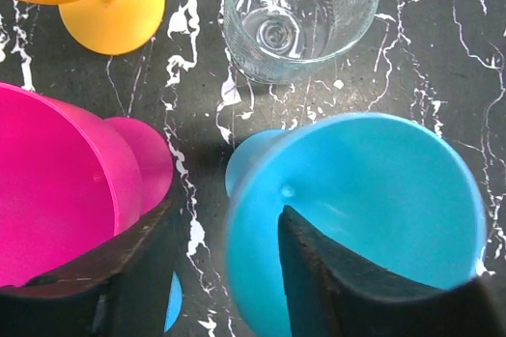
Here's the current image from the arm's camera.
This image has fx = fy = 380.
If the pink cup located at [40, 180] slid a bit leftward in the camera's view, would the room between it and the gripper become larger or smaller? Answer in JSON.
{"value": "larger"}

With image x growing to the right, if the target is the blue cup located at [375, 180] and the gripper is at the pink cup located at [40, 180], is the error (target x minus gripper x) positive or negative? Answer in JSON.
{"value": "positive"}

